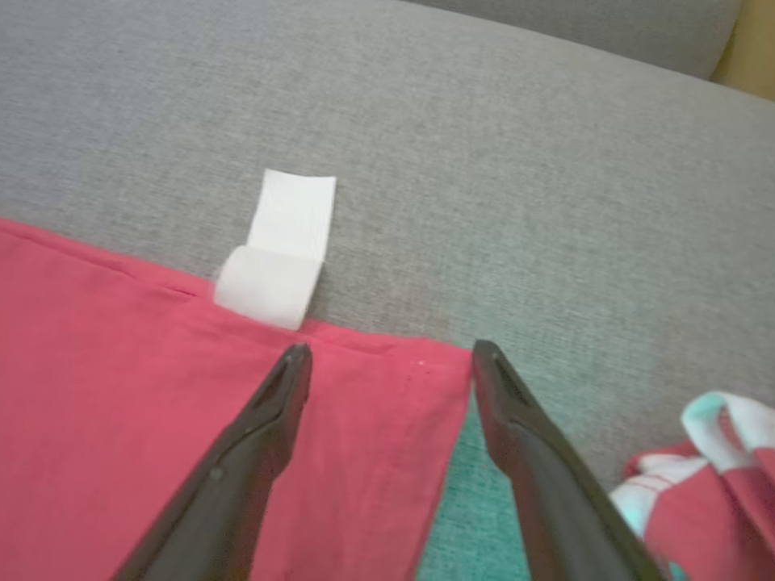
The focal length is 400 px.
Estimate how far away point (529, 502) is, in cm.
7.2
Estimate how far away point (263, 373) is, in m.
0.12
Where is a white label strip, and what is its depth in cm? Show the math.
Location: (280, 259)
Endpoints: (248, 232), (324, 258)
Apparent size = sqrt((324 - 248)^2 + (258 - 232)^2) = 80 px
Physical size: about 2.7 cm
Distance = focal length * physical size / apparent size = 400 * 2.7 / 80 = 13.5 cm
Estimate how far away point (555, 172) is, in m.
0.16
